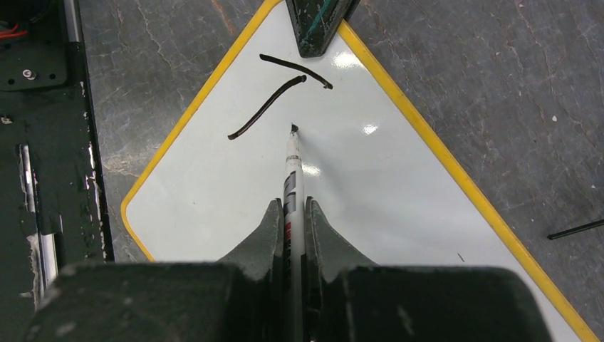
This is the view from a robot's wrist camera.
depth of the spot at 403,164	6.4 in
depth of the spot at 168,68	13.8 in
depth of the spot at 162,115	13.6 in
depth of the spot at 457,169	6.0 in
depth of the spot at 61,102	13.1 in
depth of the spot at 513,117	15.3 in
